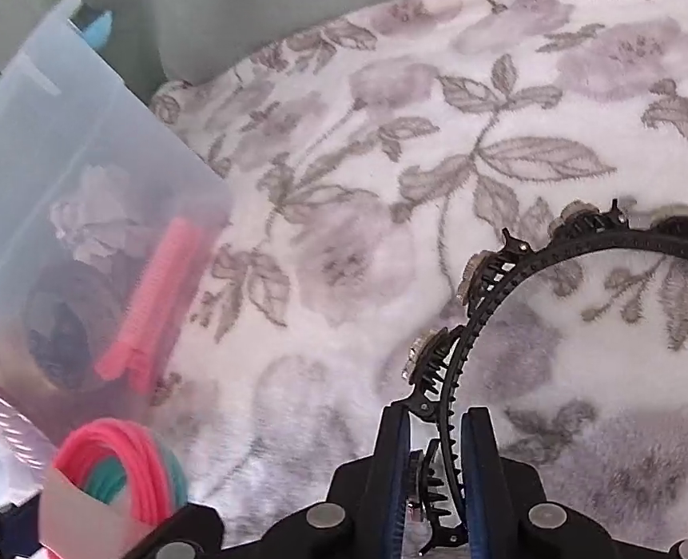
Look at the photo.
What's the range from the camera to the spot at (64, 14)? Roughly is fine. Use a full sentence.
The distance from the camera to the spot at (64, 14) is 18 centimetres.
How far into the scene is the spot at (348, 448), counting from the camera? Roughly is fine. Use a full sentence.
The spot at (348, 448) is at a depth of 17 centimetres.
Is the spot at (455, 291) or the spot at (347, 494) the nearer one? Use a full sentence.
When the spot at (455, 291) and the spot at (347, 494) are compared by distance to the camera, the closer is the spot at (347, 494).
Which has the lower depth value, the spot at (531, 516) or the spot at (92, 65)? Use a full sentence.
Measured from the camera, the closer of the spot at (531, 516) and the spot at (92, 65) is the spot at (531, 516).
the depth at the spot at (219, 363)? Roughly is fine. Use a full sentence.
The spot at (219, 363) sits 23 centimetres from the camera.
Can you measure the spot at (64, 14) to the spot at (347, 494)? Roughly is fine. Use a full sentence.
The estimated distance from the spot at (347, 494) to the spot at (64, 14) is 23 centimetres.
